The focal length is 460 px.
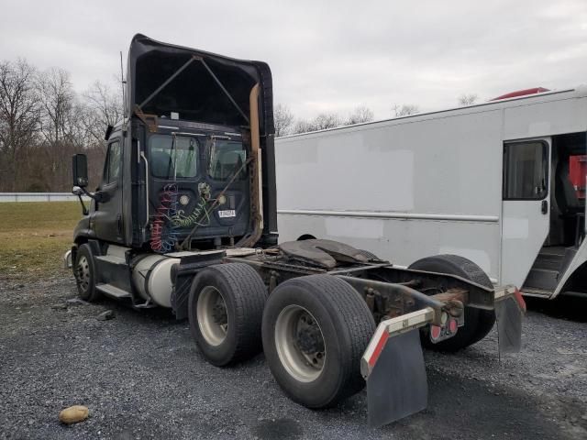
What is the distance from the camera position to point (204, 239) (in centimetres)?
645

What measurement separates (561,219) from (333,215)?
367cm

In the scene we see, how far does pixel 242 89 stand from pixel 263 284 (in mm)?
3516

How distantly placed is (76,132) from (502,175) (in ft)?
178

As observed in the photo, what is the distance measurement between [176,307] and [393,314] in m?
2.55

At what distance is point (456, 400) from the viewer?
362cm

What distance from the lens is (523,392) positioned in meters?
3.76

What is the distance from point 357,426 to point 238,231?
3944mm

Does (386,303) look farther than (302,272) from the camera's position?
No

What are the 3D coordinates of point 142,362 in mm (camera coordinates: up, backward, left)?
(-1383, -4500, 1463)

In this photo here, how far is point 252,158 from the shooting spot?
6.73m

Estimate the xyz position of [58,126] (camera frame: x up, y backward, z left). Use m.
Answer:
(10.45, -52.12, 26.42)

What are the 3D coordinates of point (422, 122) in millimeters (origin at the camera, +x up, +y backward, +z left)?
(1515, -7199, -1999)

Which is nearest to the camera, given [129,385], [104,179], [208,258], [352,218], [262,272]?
[129,385]

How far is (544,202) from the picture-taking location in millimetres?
5980

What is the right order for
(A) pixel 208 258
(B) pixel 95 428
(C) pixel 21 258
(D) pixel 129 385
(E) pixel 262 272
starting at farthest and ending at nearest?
1. (C) pixel 21 258
2. (A) pixel 208 258
3. (E) pixel 262 272
4. (D) pixel 129 385
5. (B) pixel 95 428

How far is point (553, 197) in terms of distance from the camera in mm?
6633

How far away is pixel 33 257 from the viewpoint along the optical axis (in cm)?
1157

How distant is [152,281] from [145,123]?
200cm

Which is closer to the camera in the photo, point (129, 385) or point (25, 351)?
point (129, 385)

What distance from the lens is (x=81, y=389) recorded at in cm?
386

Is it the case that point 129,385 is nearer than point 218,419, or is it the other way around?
point 218,419

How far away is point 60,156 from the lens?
50500 millimetres
